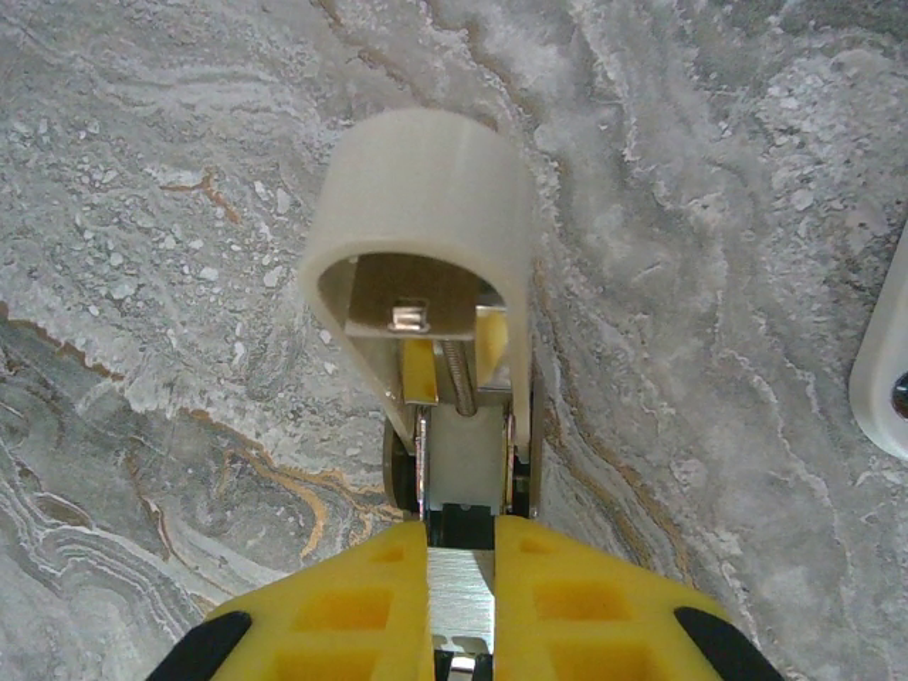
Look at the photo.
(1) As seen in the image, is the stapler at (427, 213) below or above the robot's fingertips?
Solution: above
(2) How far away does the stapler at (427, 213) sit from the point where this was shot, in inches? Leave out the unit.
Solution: 1.8
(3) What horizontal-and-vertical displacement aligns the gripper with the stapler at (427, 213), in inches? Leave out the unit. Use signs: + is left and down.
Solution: 0.1, -2.4
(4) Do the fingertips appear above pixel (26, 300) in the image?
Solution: no
